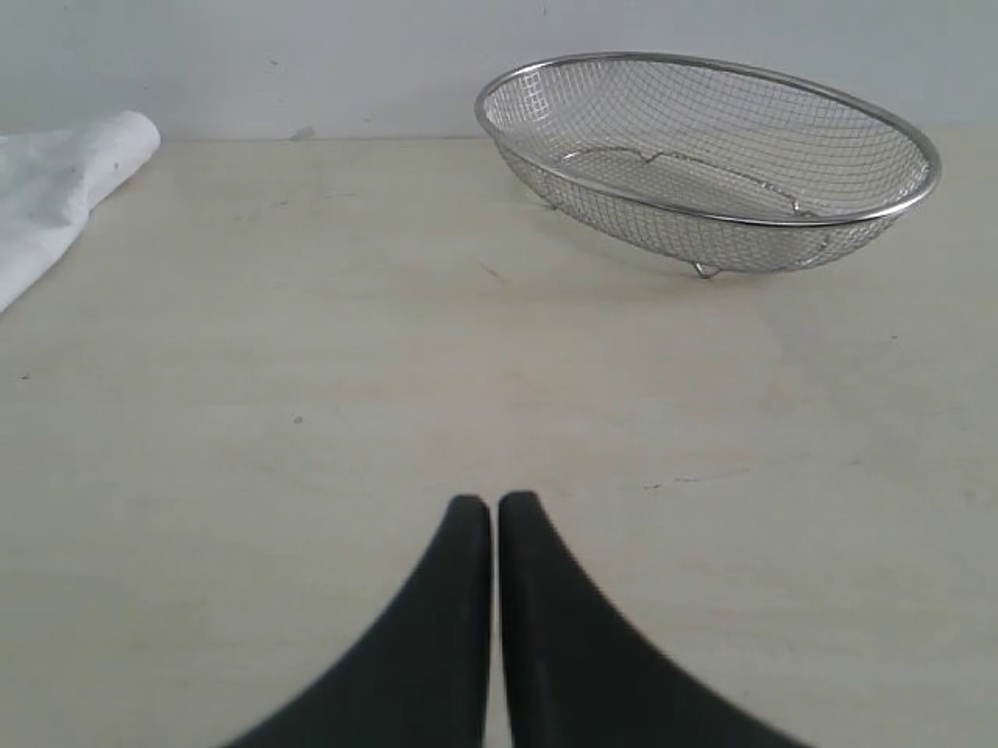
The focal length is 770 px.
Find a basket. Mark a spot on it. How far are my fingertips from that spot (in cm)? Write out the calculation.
Where the fingertips would meet: at (493, 544), depth ≈ 12.0 cm
Basket: at (711, 164), depth ≈ 61.7 cm
Forward = object depth − fingertip depth = 61.7 − 12.0 = 49.7 cm
Right of the fingertips ≈ 17.3 cm
Down from the fingertips ≈ -17.3 cm
Total distance = √(forward² + right² + down²) = √(49.7² + 17.3² + (-17.3)²) = 55.4 cm
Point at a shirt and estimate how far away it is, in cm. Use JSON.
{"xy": [63, 187], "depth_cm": 56.2}
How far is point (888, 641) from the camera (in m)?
0.284
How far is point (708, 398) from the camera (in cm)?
39.4
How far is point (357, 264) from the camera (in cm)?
51.4
